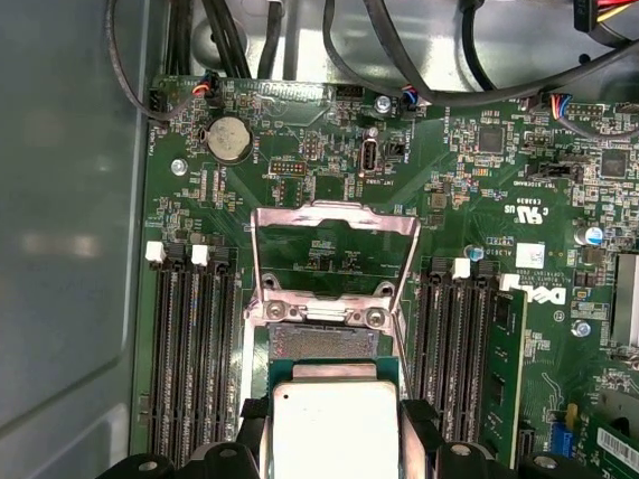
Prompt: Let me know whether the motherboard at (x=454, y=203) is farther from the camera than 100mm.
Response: Yes

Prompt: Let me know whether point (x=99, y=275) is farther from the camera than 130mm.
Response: Yes

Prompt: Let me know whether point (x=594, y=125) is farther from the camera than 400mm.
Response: No

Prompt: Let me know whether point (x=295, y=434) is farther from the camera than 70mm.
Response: Yes

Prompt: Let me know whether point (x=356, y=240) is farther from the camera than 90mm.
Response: Yes

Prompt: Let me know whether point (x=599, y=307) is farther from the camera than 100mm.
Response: Yes

